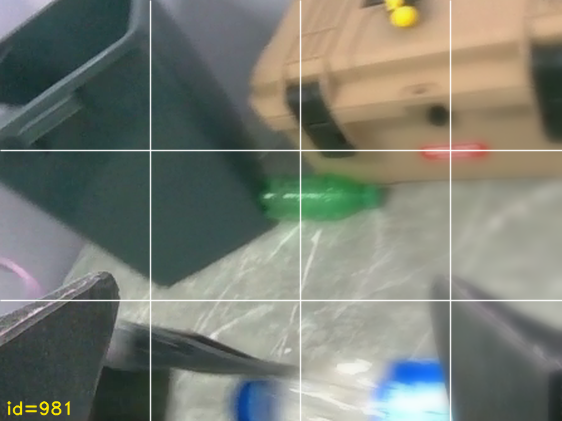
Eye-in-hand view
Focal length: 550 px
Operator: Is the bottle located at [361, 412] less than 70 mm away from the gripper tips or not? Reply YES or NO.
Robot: NO.
